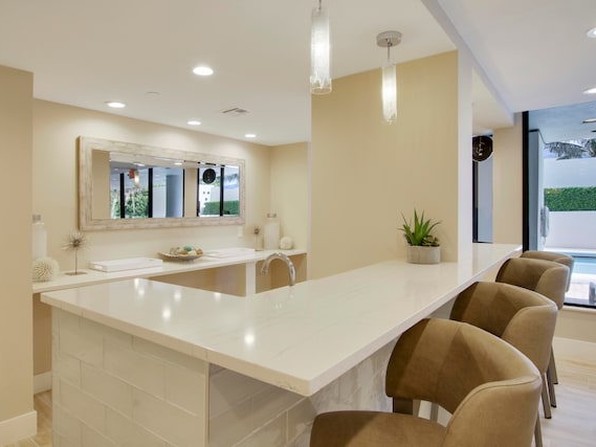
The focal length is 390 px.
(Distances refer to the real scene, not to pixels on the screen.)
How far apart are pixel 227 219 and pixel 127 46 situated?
2706mm

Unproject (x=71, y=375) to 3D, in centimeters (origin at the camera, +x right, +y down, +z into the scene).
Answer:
(-75, 50, 127)

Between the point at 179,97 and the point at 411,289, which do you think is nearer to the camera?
the point at 411,289

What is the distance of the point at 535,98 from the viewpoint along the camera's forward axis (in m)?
3.59

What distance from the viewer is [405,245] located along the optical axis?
2.34 meters

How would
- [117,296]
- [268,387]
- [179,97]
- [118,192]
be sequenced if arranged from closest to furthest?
[268,387] → [117,296] → [179,97] → [118,192]

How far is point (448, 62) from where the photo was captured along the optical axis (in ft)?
7.12

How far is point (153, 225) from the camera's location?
12.5 ft

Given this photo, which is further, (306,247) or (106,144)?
(306,247)

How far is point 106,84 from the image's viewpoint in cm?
264

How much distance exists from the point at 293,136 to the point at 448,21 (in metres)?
2.77

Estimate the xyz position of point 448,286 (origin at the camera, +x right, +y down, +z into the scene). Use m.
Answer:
(0.57, 0.24, 1.48)

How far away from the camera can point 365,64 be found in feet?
7.65

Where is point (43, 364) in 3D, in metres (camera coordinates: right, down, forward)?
(-2.00, 1.11, 2.99)

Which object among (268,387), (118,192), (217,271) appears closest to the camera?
(268,387)

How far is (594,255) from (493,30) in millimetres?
2814

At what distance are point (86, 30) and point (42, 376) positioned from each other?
259cm

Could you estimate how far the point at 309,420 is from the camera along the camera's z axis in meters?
1.18

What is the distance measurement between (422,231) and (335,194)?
27.9 inches

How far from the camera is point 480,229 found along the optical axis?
479 cm

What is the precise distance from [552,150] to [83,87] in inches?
177

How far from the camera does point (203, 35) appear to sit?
195 cm
